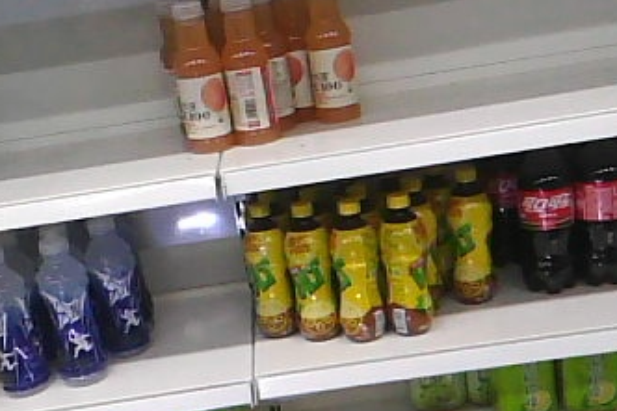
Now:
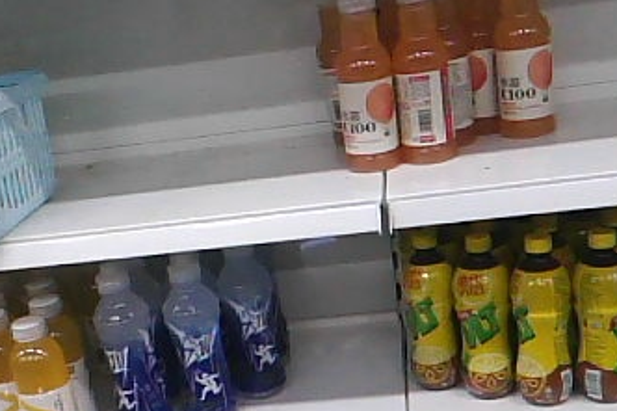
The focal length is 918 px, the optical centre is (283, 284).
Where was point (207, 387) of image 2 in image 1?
[79, 346]
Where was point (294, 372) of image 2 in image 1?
[158, 334]
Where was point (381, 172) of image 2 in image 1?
[218, 152]
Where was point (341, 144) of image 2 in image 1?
[183, 132]
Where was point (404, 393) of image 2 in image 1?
[251, 342]
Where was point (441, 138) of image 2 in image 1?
[265, 123]
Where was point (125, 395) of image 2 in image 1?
[6, 357]
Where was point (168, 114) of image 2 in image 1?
[33, 113]
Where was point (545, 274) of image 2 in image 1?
[356, 231]
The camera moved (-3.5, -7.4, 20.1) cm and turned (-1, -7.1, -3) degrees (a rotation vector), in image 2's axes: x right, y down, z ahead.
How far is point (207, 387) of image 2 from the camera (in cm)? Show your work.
In image 1: (79, 346)
Lens distortion: small
Corrected for the turn = (79, 346) rotated by (1, 7.1, 3) degrees = (193, 321)
Disparity in y = 321 - 387 = -66 px
Pixels from centre = 321 - 284 = 37 px
Depth = (focal length × move down - pixels from centre × move ahead) / disparity = (918 × (-7.4) - 37 × 20.1) / (-66) = (-6793.2 - 743.7) / (-66) = -7536.9 / (-66) = 114.2 cm
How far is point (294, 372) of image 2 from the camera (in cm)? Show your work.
In image 1: (158, 334)
Lens distortion: small
Corrected for the turn = (158, 334) rotated by (1, 7.1, 3) degrees = (271, 314)
Disparity in y = 314 - 372 = -58 px
Pixels from centre = 314 - 284 = 30 px
Depth = (focal length × move down - pixels from centre × move ahead) / disparity = (918 × (-7.4) - 30 × 20.1) / (-58) = (-6793.2 - 603) / (-58) = -7396.2 / (-58) = 127.5 cm
